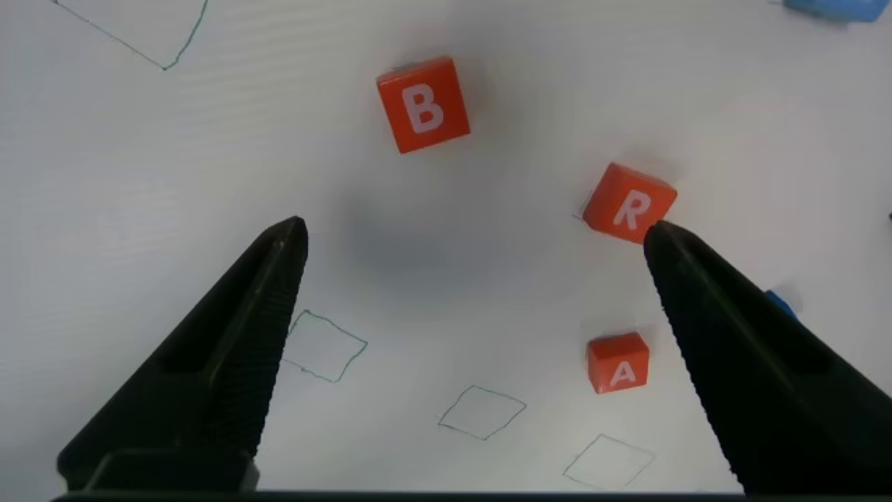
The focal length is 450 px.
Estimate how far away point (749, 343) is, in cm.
8.2
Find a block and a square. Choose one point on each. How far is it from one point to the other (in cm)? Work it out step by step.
Block: at (420, 89), depth ≈ 16.7 cm
Square: at (484, 410), depth ≈ 28.2 cm
Gap across the image ≈ 16.5 cm
Depth gap = 28.2 - 16.7 = 11.5 cm
Distance = sqrt(gap across the image^2 + depth gap^2) = sqrt(16.5^2 + 11.5^2) = 20.1 cm
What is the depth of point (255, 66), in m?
0.173
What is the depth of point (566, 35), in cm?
17.8
